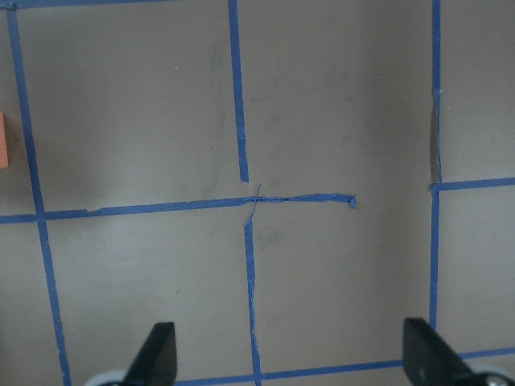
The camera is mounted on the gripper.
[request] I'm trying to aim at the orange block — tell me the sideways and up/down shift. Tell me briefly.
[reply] 11.9 in to the left and 2.7 in up.
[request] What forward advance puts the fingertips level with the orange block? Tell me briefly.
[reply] I'd say 10.6 in.
